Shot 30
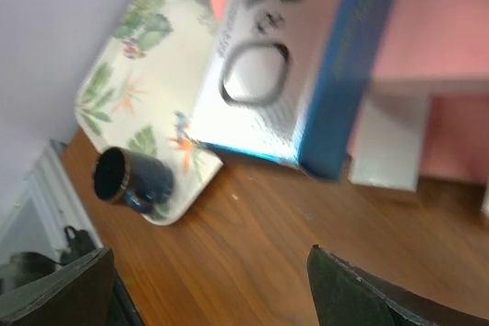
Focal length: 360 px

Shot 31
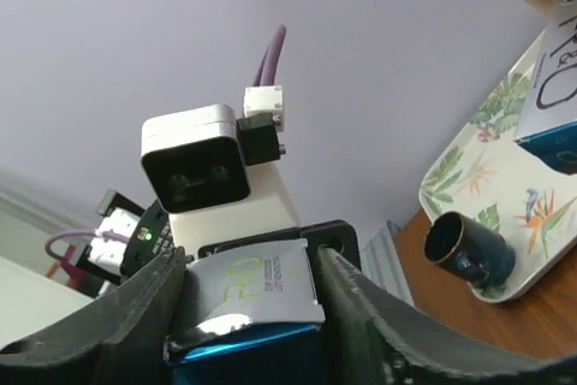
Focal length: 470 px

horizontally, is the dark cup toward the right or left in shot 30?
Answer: Left.
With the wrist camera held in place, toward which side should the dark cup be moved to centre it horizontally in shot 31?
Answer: Left.
